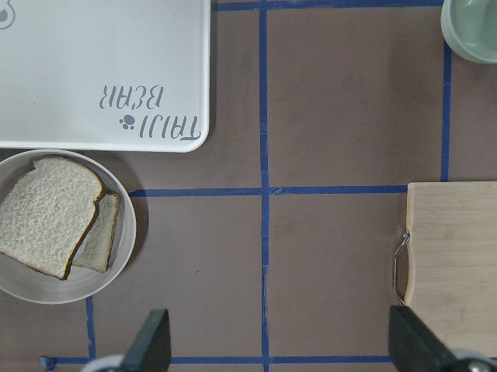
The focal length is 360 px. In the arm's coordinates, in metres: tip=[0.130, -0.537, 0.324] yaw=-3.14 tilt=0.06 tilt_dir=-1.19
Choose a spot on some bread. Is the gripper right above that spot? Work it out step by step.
Bread: at (49, 212)
Where the gripper would land: (265, 220)
Gap right in the picture ≈ -0.280 m
Gap up in the picture ≈ 0.017 m
Picture right, in the arm's axes = (cos(yaw), sin(yaw)) = (cos(-3.14), sin(-3.14)) = (-1.000, -0.002)
Picture up, in the arm's axes = (-sin(yaw), cos(yaw)) = (0.002, -1.000)
Move = gap right * picture right + gap up * picture up = -0.280 * (-1.000, -0.002) + 0.017 * (0.002, -1.000) = (0.280, -0.016) m
Target = tip + move = (0.130, -0.537) + (0.280, -0.016) = (0.410, -0.553) m
Distance to move = sqrt(0.280^2 + (-0.016)^2) = 0.280 m
Lined up (within 0.02 m)? 0.280 >= 0.02, so no
